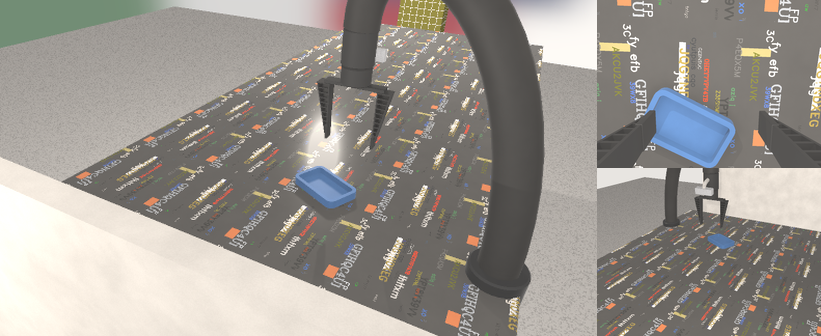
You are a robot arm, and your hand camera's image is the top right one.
Q1. how far apart the surface at column 798, row 35 and the tray seen at column 690, row 128
(Unit: m) Use a full sentence.
A1. The distance from the surface at column 798, row 35 to the tray seen at column 690, row 128 is 0.187 meters.

Q2. distance camera the surface at column 638, row 72
(Unit: m) Use a full sentence.
A2. The surface at column 638, row 72 appears at a camera distance of 0.234 meters.

Q3. How far from the camera would you say the surface at column 798, row 35 is in m? Use a full sentence.
A3. In this image, the depth of the surface at column 798, row 35 is roughly 0.227 meters.

Q4. How far away does the tray seen at column 690, row 128 sit from the point where this was shot in m? Use a full sentence.
A4. The tray seen at column 690, row 128 has a depth from the camera of 0.246 meters.

